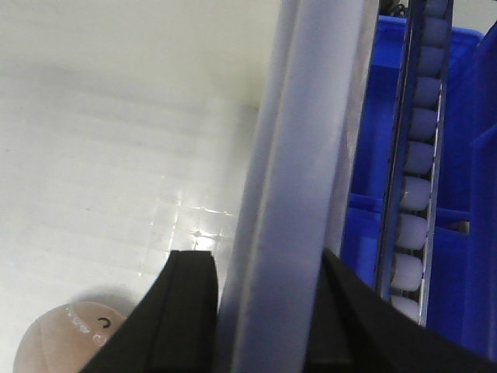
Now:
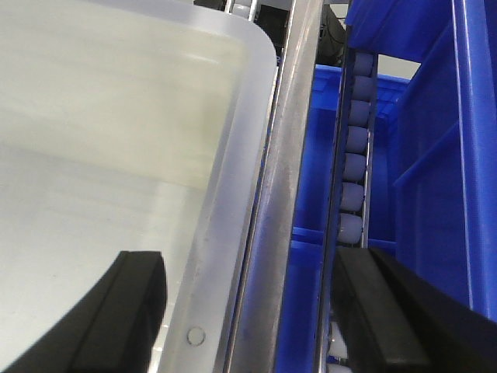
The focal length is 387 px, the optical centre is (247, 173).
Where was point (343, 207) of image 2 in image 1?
[408, 169]
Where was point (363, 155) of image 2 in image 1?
[434, 110]
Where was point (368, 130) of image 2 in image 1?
[440, 82]
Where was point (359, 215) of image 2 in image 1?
[427, 179]
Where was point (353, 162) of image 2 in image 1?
[421, 119]
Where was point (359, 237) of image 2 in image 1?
[426, 204]
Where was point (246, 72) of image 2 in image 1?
out of view
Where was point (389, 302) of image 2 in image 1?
on the gripper
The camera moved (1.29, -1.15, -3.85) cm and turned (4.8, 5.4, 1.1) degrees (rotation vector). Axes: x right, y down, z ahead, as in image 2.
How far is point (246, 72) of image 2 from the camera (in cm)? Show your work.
In image 1: out of view, so can't triangulate
Depth by eye ≈ 19.9 cm
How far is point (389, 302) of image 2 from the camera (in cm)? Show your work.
In image 1: it moves with the camera, so can't triangulate
Depth by eye ≈ 9.2 cm
